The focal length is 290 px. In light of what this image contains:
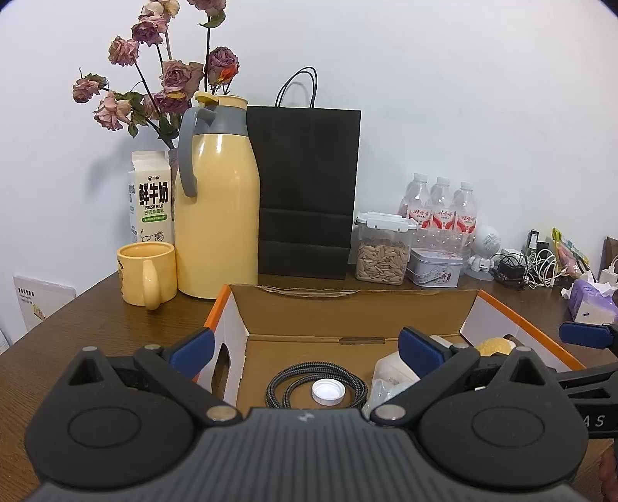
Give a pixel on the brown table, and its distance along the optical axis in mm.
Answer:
(97, 321), 318 mm

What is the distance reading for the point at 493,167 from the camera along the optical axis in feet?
2.031

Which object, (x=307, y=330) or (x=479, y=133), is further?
(x=479, y=133)

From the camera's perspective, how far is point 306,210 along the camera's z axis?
1.777 ft

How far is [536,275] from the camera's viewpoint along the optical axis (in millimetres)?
605

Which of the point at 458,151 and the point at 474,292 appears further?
the point at 458,151

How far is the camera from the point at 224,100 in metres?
0.375

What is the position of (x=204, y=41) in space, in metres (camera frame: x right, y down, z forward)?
(-0.254, -0.539, 0.532)

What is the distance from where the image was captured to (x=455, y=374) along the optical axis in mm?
74

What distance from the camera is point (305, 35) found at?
1.755 feet

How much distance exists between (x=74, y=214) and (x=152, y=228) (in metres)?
0.442

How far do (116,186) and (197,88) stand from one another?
39.3 cm

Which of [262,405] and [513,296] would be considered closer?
[262,405]

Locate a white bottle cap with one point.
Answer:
[327, 391]

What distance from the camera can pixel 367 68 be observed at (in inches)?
22.04

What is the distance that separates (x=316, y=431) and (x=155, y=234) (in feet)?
1.738

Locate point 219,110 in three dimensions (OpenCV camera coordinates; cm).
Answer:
(-13.1, -22.0, 37.7)

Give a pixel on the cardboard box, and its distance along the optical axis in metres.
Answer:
[348,309], 0.335 metres

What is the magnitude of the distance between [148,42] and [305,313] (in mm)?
506

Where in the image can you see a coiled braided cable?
(274, 387)

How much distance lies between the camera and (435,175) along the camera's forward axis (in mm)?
630
